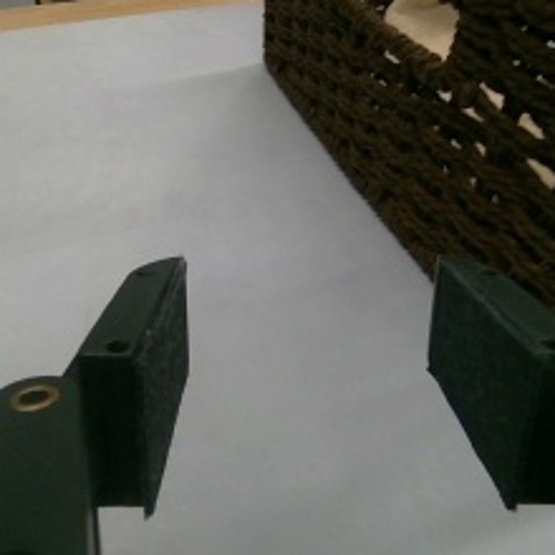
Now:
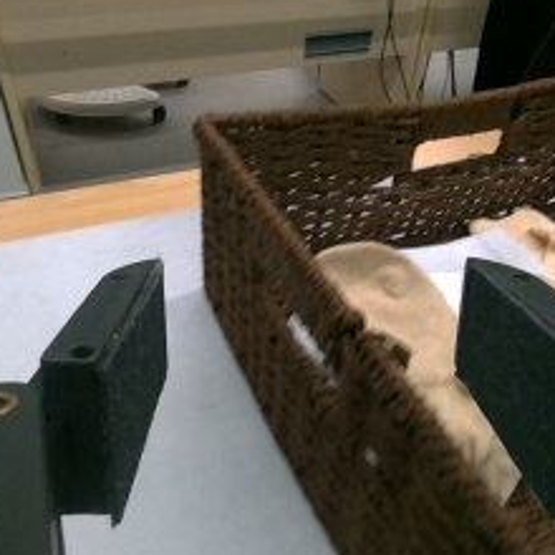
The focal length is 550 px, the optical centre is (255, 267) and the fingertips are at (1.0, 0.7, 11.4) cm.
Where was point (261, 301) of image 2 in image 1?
[343, 2]
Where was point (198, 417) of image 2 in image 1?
[263, 163]
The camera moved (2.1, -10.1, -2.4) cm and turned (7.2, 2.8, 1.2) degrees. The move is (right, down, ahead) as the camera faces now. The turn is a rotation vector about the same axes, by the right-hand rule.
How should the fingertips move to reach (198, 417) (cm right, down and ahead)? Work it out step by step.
Same point in image 1: (263, 163)
Lens distortion: small
Without the rotation = (263, 163) rotated by (-7.2, -2.8, -1.2) degrees = (235, 233)
Shift in y = 233 - 417 = -184 px
Pixels from centre = 233 - 267 = -34 px
Depth = (focal length · move down - pixels from centre · move ahead) / shift = (550 · (-10.1) - (-34) · (-2.4)) / (-184) = (-5555 - 81.6) / (-184) = -5636.6 / (-184) = 30.6 cm
Right of the camera = (x - centre x) · depth / focal length = (198 - 255) · 30.6 / 550 = -3.2 cm
Down from the camera = (y - centre y) · depth / focal length = (417 - 267) · 30.6 / 550 = 8.3 cm
Offset = (right, down, depth) - fingertips = (-3.2, 8.3, 30.6) - (1.0, 0.7, 11.4) = (-4.2, 7.6, 19.2) cm
If I closed now, would that point be between the fingertips? no
